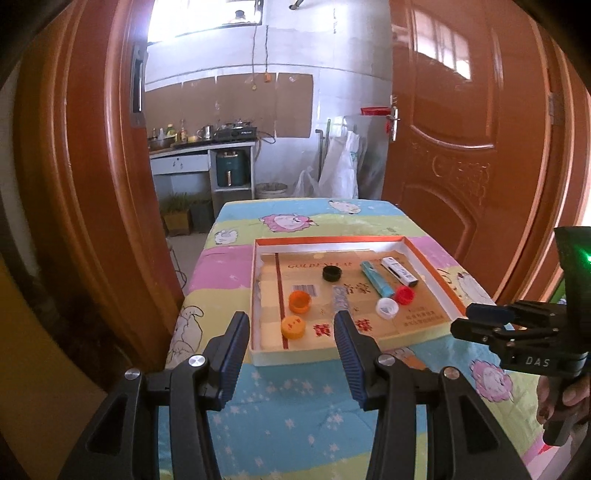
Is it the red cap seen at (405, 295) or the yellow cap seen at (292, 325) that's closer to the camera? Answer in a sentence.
Depth-wise, of the red cap seen at (405, 295) and the yellow cap seen at (292, 325), the nearer is the yellow cap.
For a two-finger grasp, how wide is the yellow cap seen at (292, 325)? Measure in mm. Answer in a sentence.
The physical width of the yellow cap seen at (292, 325) comes out to 29 mm.
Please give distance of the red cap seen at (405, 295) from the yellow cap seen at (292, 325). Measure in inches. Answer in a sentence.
Measured point to point, the red cap seen at (405, 295) and the yellow cap seen at (292, 325) are 7.2 in apart.
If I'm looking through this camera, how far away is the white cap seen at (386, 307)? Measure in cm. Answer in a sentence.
From the lens, the white cap seen at (386, 307) is about 28.9 cm away.
